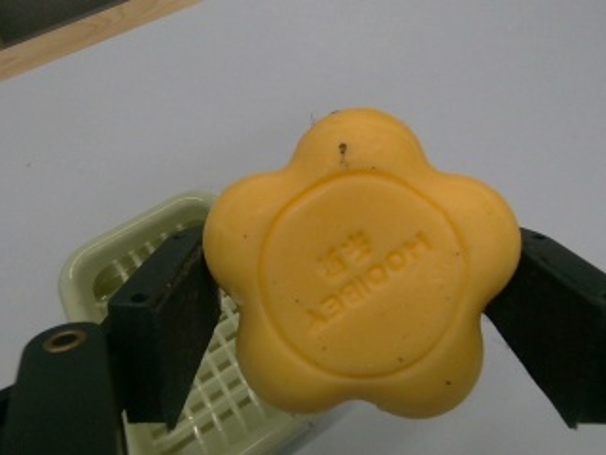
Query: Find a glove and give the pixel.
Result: The camera can't see the glove from here.
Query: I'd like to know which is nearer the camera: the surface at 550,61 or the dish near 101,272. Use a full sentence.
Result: Checking the surface at 550,61 against the dish near 101,272, the one with less depth is the dish near 101,272.
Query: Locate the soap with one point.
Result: 360,275
